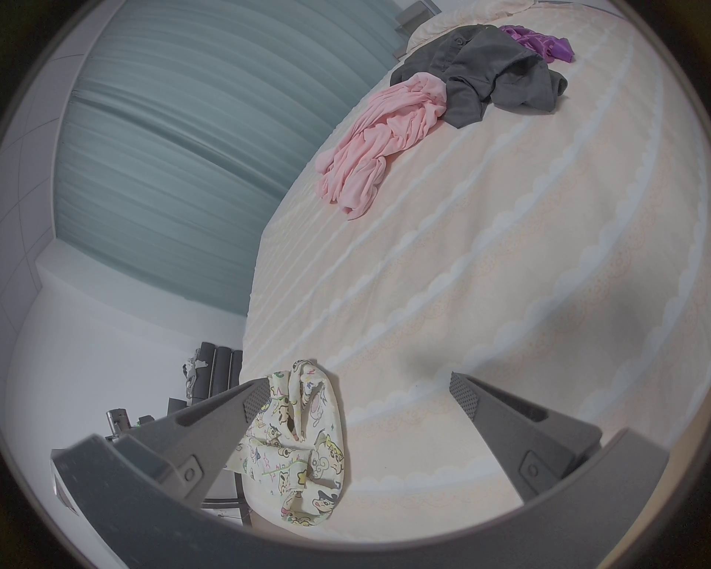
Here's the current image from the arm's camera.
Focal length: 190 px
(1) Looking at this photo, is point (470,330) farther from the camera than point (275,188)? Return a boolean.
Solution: false
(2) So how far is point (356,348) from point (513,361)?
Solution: 164 millimetres
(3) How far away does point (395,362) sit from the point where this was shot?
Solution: 181 millimetres
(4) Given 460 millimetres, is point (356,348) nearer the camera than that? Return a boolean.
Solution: true
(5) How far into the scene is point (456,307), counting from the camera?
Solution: 155 millimetres
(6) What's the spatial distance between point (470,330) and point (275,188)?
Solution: 1640 millimetres
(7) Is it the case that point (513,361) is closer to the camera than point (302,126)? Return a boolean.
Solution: true
